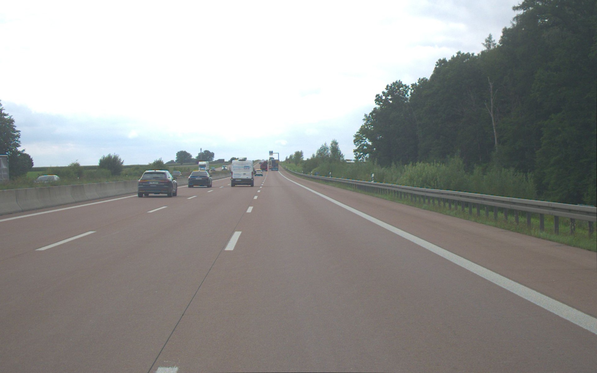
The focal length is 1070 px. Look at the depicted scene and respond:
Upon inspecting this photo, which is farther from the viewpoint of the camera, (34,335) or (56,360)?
(34,335)

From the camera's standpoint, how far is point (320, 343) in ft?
30.9

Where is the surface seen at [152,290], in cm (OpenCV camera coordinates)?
(-181, 134, 1339)

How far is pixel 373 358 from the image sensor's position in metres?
8.67

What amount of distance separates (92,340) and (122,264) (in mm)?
7314

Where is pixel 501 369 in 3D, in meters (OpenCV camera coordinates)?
(1.58, 1.43, 8.23)

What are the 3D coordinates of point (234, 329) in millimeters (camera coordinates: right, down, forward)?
(-588, 1385, 10103)

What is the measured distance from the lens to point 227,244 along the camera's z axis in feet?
69.8

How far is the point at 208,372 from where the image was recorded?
7990 millimetres

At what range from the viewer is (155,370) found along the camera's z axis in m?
8.06

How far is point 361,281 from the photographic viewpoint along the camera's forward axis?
47.1 feet

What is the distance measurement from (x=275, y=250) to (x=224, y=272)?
3.91m

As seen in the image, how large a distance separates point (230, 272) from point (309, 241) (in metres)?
6.65

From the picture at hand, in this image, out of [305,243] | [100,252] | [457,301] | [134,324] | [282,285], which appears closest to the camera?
[134,324]

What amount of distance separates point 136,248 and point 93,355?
11577 mm

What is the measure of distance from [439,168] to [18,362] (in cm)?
6659

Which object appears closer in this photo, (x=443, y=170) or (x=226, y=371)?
(x=226, y=371)

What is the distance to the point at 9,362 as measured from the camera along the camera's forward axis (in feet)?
27.7

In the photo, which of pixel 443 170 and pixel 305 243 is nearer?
pixel 305 243

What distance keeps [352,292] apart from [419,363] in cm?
482

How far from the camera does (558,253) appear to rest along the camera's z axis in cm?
1944

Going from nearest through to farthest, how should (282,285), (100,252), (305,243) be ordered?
(282,285), (100,252), (305,243)

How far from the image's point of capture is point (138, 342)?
30.9 ft
